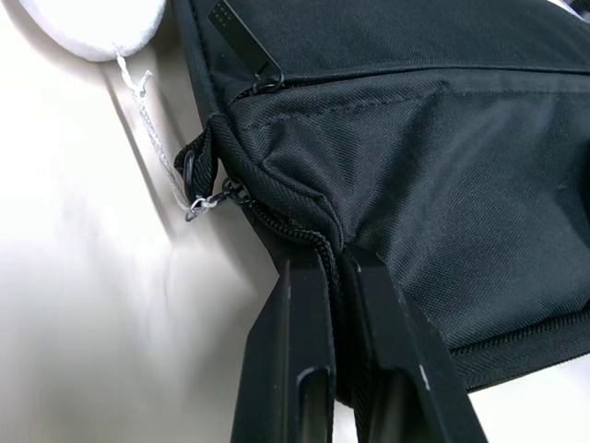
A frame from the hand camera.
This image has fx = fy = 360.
[request] is the surface at <205, 96> further away than 16 cm from cam
Write 1 for yes and 0 for no.
[reply] 0
[request] Please report the distance between the lens and the surface at <28, 30>. Reply in plain English.
[reply] About 13.1 cm.
[request] Find the distance between the surface at <109, 81> and the surface at <247, 290>. Reply in plain English.
[reply] I'd say 9.4 cm.
